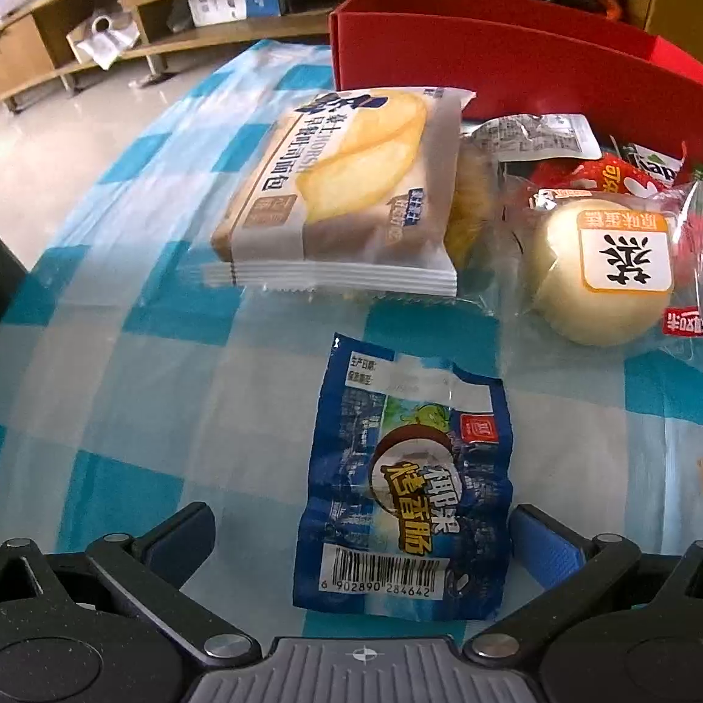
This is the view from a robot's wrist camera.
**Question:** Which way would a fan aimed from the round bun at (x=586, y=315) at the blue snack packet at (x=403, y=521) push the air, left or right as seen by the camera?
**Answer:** Left

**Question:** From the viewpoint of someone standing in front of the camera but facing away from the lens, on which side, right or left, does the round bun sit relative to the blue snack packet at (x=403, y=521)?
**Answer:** Right

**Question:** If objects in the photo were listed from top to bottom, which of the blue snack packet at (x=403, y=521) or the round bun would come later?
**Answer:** The blue snack packet

